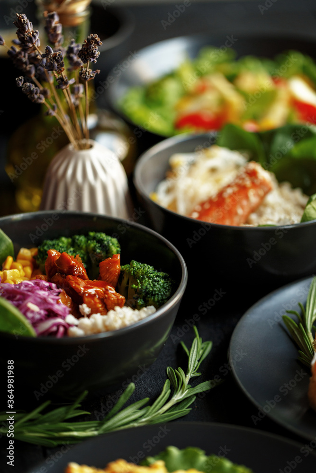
If I'm looking through this camera, how far away is the white ceramic vase at (86, 182)?
(1) 0.368 meters
(2) 0.663 meters
(3) 1.196 meters
Answer: 2
I want the one farther from the camera, the spot at pixel (10, 372) or the steamed broccoli at (83, 249).
(1) the spot at pixel (10, 372)
(2) the steamed broccoli at (83, 249)
Answer: 2
What is the distance between the camera and the glazed chicken piece at (237, 197)?
(1) 0.413 meters
(2) 0.667 meters
Answer: 2
How far back from the lens is the lavender bud at (90, 49)?
(1) 0.564 meters
(2) 0.942 meters
(3) 2.625 meters
(4) 1.572 meters
Answer: 1
For the log: distance between the lavender bud at (90, 49) and the glazed chicken piece at (237, 197)?
(1) 0.185 meters
(2) 0.086 meters
Answer: 1
